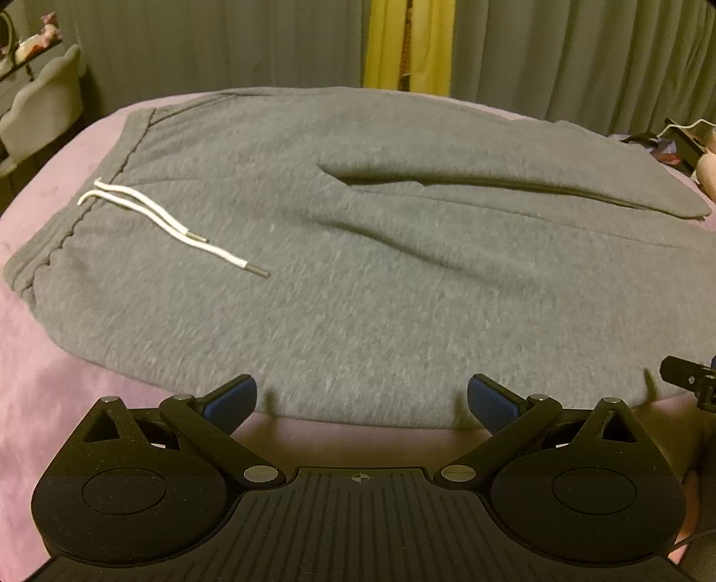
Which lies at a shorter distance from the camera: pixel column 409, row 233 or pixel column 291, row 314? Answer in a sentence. Of pixel column 409, row 233 and pixel column 291, row 314, the shallower in depth is pixel column 291, row 314.
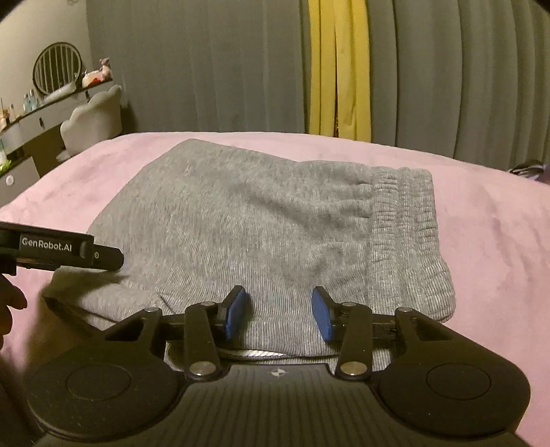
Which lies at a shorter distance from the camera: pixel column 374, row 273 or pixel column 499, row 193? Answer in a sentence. Of pixel column 374, row 273 and pixel column 499, row 193, the shallower in depth is pixel column 374, row 273.
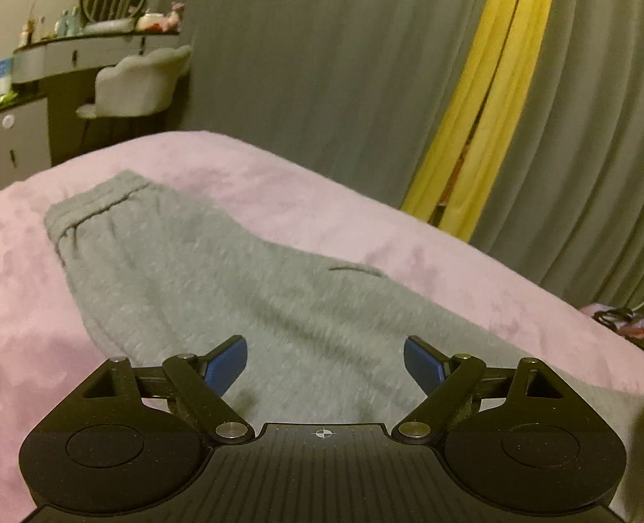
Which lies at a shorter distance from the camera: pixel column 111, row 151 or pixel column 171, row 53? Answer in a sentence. Of pixel column 111, row 151 and pixel column 171, row 53, the shallower in depth is pixel column 111, row 151.
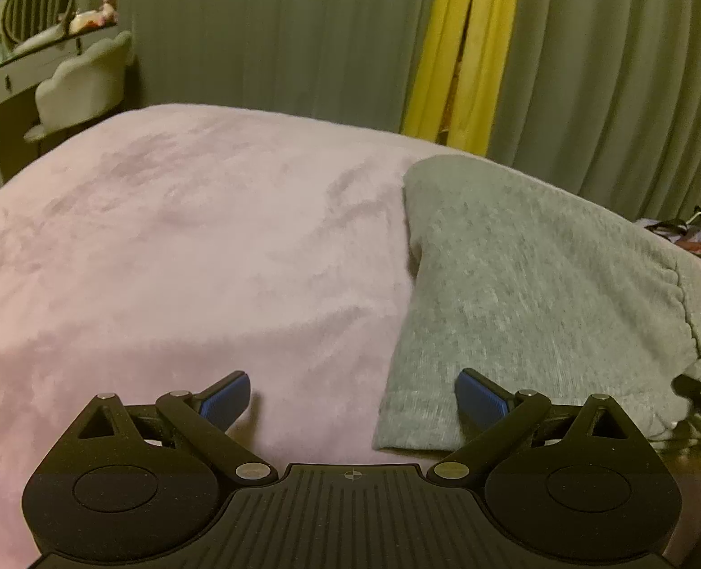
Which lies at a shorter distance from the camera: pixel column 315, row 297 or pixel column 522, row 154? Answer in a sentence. Of pixel column 315, row 297 and pixel column 522, row 154, the shallower in depth is pixel column 315, row 297.
